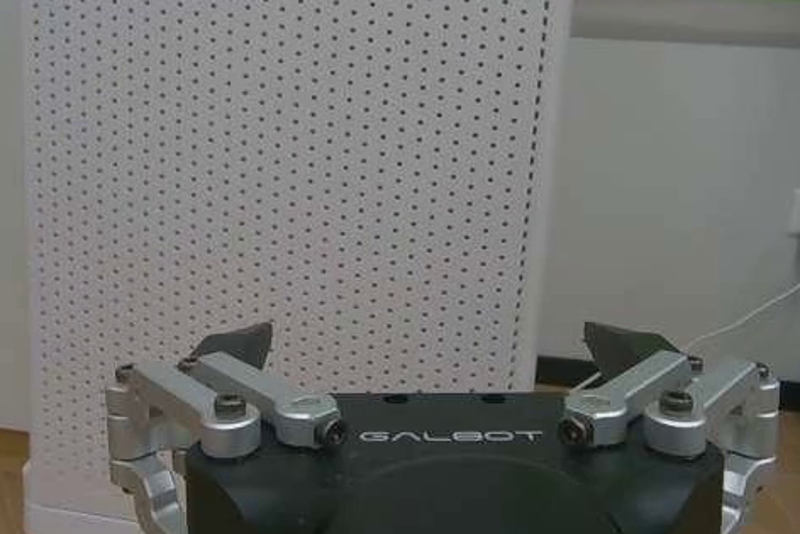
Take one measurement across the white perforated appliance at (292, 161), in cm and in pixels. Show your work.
Actual span ≈ 51.7 cm
Opposite edges: (27, 161), (548, 161)
Span in pixels = 548 - 27 = 521 px
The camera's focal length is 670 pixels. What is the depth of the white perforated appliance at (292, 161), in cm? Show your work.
Depth = focal length × actual span / span in pixels = 670 × 51.7 / 521 = 66.5 cm
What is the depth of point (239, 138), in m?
0.643
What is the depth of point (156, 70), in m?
0.644
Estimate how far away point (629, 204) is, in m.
1.269
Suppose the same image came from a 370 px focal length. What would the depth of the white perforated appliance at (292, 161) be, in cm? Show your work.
Depth = focal length × actual span / span in pixels = 370 × 51.7 / 521 = 36.7 cm
